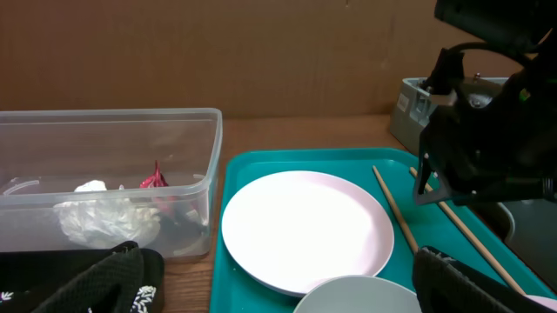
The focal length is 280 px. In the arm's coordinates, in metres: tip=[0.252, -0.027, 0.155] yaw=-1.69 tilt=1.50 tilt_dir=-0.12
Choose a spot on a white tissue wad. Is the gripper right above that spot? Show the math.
White tissue wad: pixel (101, 223)
Going straight down, the gripper lands: below the image
Gap right in the image ~ -0.150 m
Gap up in the image ~ 0.117 m
Image right, in the arm's axes = (cos(yaw), sin(yaw)) = (cos(-1.69), sin(-1.69)) = (-0.119, -0.993)
Image up, in the arm's axes = (-sin(yaw), cos(yaw)) = (0.993, -0.119)
Move = gap right * image right + gap up * image up = -0.150 * (-0.119, -0.993) + 0.117 * (0.993, -0.119) = (0.134, 0.135) m
Goal = tip + move = (0.252, -0.027) + (0.134, 0.135) = (0.386, 0.108) m
Length of the move = sqrt(0.134**2 + 0.135**2) = 0.190 m
Lined up (within 0.02 m)? 0.190 >= 0.02, so no
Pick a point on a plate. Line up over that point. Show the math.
Plate: pixel (308, 234)
Going straight down, the gripper lands: below the image
Gap right in the image ~ 0.040 m
Gap up in the image ~ 0.166 m
Image right, in the arm's axes = (cos(yaw), sin(yaw)) = (cos(-1.69), sin(-1.69)) = (-0.119, -0.993)
Image up, in the arm's axes = (-sin(yaw), cos(yaw)) = (0.993, -0.119)
Move = gap right * image right + gap up * image up = 0.040 * (-0.119, -0.993) + 0.166 * (0.993, -0.119) = (0.160, -0.059) m
Goal = tip + move = (0.252, -0.027) + (0.160, -0.059) = (0.412, -0.086) m
Length of the move = sqrt(0.160**2 + (-0.059)**2) = 0.171 m
Lined up already (within 0.02 m)? 0.171 >= 0.02, so no
